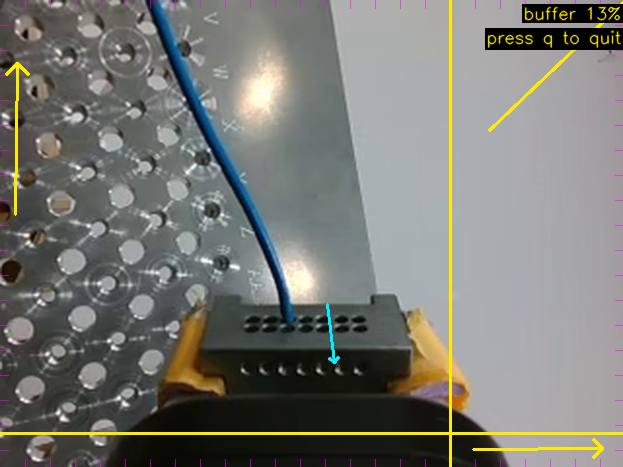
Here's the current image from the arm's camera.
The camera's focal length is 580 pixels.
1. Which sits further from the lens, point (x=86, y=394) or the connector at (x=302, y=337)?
Point (x=86, y=394)
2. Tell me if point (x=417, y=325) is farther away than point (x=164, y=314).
No
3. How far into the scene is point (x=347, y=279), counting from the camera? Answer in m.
0.234m
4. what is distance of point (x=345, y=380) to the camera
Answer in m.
0.111m
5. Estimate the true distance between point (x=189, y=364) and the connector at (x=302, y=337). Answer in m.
0.022m
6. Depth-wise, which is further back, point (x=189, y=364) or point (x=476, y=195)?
Point (x=476, y=195)
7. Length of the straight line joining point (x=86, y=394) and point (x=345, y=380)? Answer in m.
0.125m
